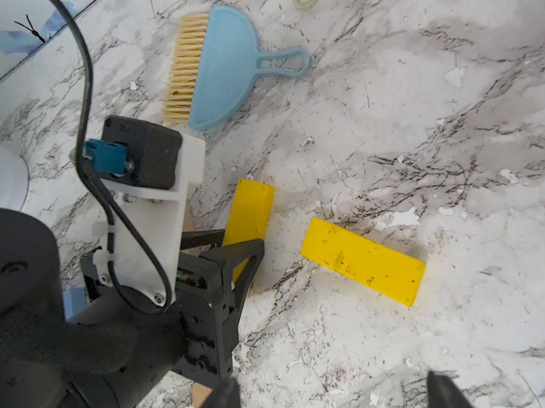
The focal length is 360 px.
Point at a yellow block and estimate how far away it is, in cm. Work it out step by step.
Location: (365, 261)
Edges: (305, 237), (419, 286)
Span in pixels = sqrt((419 - 305)^2 + (286 - 237)^2) = 124 px
Actual span: about 8.9 cm
Distance = focal length * actual span / span in pixels = 360 * 8.9 / 124 = 25.8 cm
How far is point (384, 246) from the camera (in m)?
0.27
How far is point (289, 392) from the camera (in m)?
0.28
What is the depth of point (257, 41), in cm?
34.1
